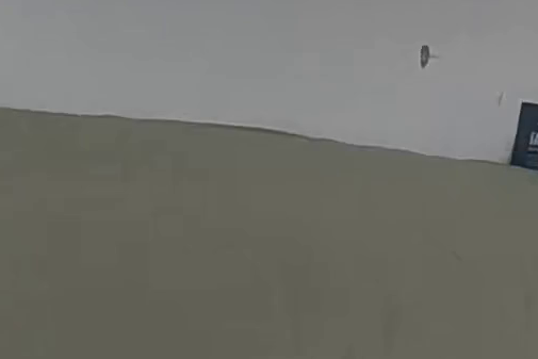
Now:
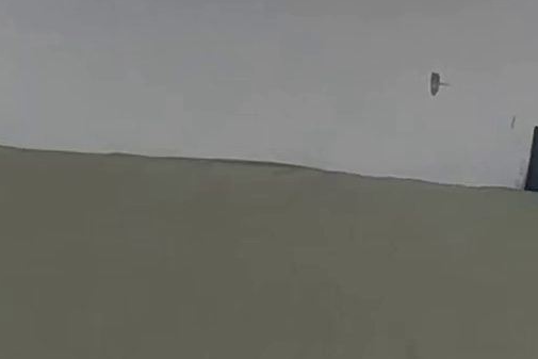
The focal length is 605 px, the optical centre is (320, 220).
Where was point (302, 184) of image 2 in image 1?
[289, 149]
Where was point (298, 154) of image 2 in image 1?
[287, 122]
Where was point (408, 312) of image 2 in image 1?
[391, 269]
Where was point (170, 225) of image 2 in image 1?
[159, 182]
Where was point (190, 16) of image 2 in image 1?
out of view
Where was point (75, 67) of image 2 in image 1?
[68, 29]
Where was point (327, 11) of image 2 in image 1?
out of view
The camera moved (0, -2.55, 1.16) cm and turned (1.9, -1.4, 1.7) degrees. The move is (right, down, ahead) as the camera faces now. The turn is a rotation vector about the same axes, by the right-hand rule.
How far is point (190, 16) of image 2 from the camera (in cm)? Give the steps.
In image 1: out of view, so can't triangulate
Estimated depth ≈ 111.1 cm
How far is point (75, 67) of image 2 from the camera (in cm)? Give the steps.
In image 1: (68, 29)
Lens distortion: too large to triangulate
Estimated depth ≈ 114.1 cm
